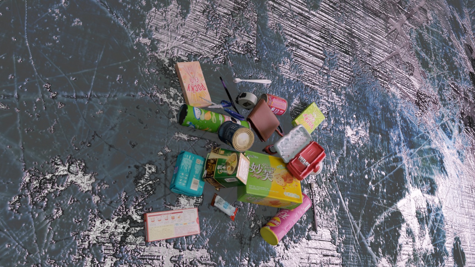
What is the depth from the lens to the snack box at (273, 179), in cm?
112.5
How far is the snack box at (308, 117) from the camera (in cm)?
137.7
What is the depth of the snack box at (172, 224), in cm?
96.6
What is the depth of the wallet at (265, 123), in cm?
120.4
